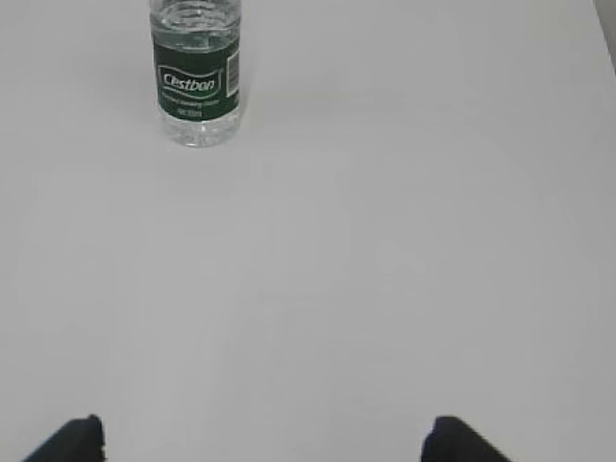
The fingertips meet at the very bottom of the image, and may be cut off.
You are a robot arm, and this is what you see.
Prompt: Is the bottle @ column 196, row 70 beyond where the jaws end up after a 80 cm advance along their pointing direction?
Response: no

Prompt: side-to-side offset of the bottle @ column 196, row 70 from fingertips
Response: left by 3.4 cm

